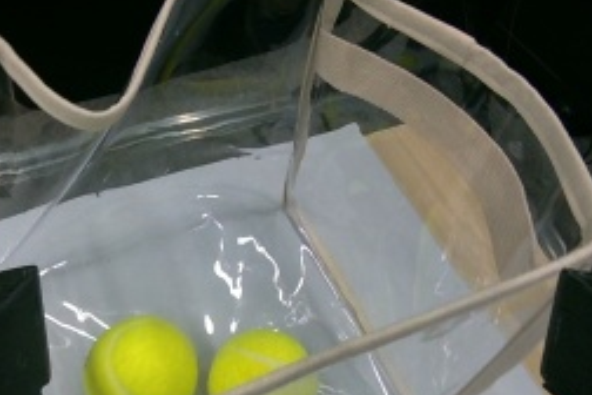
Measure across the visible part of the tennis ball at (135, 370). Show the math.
Physical span: about 6.5 cm
Opposite edges: (86, 389), (194, 349)
Span in pixels = sqrt((194 - 86)^2 + (389 - 349)^2) = 115 px
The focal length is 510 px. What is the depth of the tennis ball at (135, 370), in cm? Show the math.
Depth = focal length * physical span / span in pixels = 510 * 6.5 / 115 = 28.8 cm
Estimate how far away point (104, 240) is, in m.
0.399
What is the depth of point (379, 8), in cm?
23.7
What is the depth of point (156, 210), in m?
0.416
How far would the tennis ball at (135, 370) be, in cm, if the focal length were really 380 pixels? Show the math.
Depth = focal length * physical span / span in pixels = 380 * 6.5 / 115 = 21.5 cm
